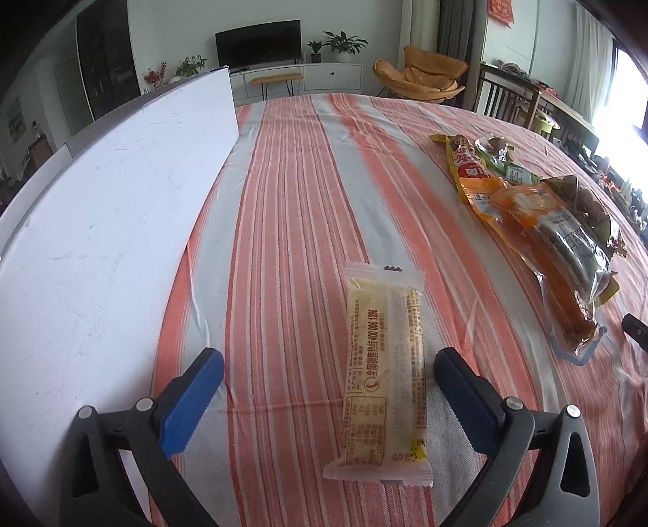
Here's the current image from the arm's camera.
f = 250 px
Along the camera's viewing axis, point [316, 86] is 77.9 inches out.
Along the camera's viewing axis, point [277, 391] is 4.1 inches out.
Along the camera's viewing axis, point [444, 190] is 7.8 inches out.
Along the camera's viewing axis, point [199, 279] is 5.5 inches out.
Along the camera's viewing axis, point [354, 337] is 4.5 inches out.
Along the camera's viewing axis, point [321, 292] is 5.3 inches out.
